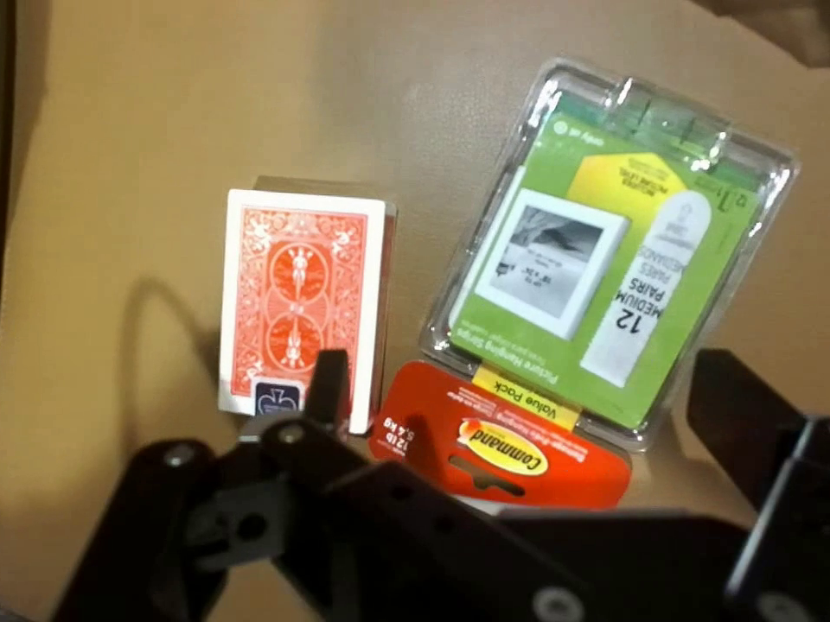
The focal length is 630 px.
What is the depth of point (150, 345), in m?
0.327
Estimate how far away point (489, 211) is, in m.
0.263
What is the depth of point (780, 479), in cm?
9.6
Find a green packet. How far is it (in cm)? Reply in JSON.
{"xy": [607, 249], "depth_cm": 22.7}
